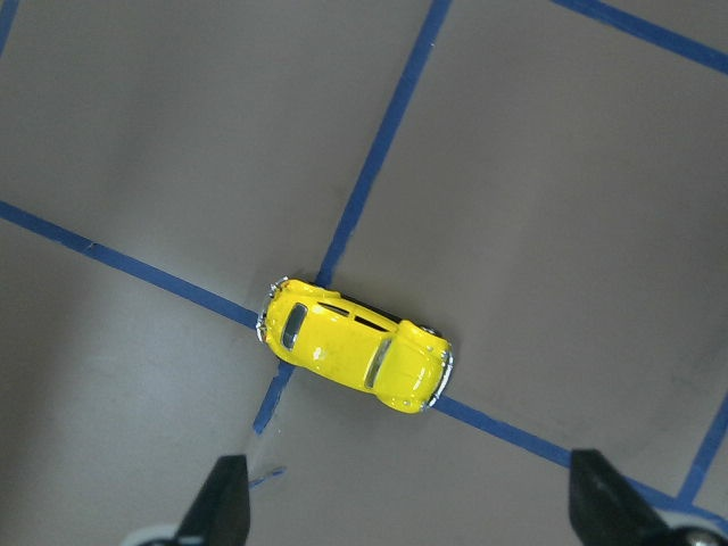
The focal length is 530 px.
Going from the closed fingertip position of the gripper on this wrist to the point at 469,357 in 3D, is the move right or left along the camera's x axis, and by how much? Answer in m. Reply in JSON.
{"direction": "right", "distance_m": 0.047}

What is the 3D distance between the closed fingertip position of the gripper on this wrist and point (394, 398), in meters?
0.127

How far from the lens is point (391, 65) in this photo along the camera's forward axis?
301 mm

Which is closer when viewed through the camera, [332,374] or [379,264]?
[332,374]

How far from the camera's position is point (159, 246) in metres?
0.319

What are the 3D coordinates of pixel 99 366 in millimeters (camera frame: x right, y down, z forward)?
(-169, 61, 327)

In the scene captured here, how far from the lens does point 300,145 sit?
30.9 cm

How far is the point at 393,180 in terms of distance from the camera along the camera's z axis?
0.306 metres

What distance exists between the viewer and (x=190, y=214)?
0.316 m

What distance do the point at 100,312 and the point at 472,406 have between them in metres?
0.234

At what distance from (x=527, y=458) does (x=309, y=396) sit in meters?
0.135

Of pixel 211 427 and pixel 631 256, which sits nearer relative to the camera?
pixel 631 256

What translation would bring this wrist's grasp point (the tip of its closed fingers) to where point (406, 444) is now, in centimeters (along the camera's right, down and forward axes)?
(1.1, 4.5, 15.7)

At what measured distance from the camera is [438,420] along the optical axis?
0.314m

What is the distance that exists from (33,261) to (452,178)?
10.32 inches

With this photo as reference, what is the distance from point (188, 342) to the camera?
0.322 meters

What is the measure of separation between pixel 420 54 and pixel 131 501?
326 mm

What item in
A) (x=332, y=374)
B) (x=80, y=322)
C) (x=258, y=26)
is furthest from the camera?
(x=80, y=322)

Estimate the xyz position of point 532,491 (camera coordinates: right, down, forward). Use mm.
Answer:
(96, 132, 312)

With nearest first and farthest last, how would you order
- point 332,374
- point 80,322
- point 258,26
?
point 332,374, point 258,26, point 80,322

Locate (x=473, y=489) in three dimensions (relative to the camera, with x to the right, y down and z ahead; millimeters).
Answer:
(62, 132, 315)

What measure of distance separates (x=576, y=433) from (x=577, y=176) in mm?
149

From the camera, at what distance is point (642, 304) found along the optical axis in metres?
0.300

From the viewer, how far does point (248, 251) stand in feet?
1.036

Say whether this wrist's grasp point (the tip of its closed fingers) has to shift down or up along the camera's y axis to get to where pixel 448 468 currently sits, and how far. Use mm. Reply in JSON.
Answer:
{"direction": "down", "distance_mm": 59}

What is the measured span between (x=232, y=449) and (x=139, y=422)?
6.1 centimetres

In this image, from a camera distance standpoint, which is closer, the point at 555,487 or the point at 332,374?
the point at 332,374
